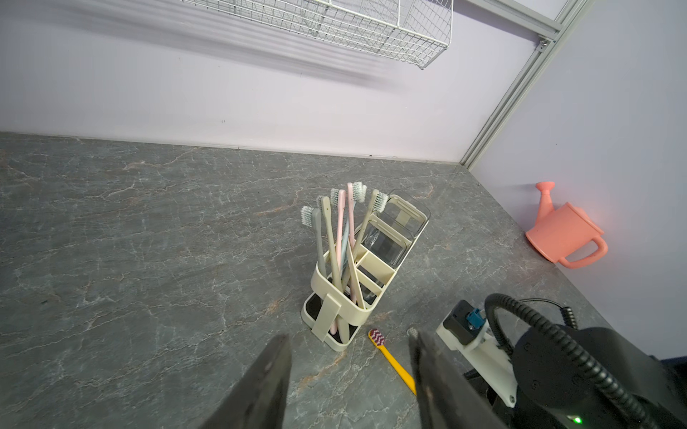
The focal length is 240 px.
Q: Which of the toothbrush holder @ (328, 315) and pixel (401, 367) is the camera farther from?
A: pixel (401, 367)
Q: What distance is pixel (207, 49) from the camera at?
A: 17.6 inches
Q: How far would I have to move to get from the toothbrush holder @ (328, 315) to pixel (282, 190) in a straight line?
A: 11.4 inches
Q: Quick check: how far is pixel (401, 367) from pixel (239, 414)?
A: 12.9 inches
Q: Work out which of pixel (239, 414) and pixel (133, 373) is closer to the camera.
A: pixel (239, 414)
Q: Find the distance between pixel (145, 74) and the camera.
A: 17.3 inches
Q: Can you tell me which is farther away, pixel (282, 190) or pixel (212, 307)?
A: pixel (282, 190)
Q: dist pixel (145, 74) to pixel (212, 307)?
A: 16.5 inches
